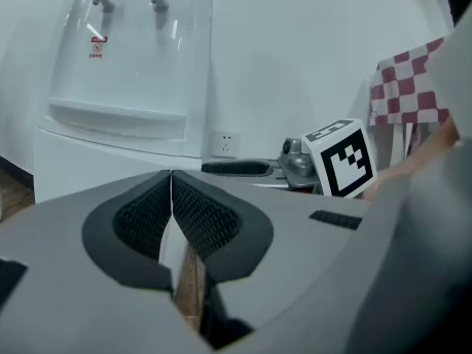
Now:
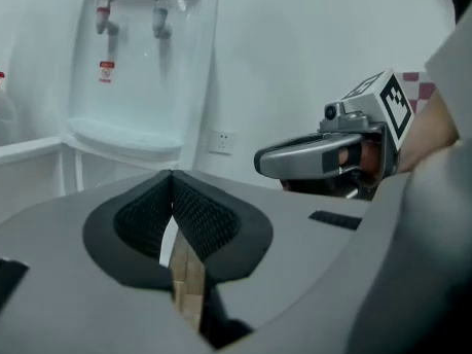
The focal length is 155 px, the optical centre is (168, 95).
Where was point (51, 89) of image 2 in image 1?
[38, 95]
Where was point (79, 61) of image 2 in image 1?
[70, 37]
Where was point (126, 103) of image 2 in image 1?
[119, 78]
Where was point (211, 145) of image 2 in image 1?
[213, 149]
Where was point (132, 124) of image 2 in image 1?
[124, 102]
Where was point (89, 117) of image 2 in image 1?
[74, 99]
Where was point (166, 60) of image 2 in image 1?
[163, 31]
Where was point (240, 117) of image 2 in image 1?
[241, 115]
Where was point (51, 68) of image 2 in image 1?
[40, 73]
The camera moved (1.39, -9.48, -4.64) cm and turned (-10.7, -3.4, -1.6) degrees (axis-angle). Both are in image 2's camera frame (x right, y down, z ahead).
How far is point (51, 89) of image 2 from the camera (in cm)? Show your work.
In image 1: (38, 95)
Lens distortion: too large to triangulate
Depth by eye ≈ 63.5 cm
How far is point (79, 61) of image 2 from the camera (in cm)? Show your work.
In image 1: (70, 37)
Lens distortion: too large to triangulate
Depth by eye ≈ 29.5 cm
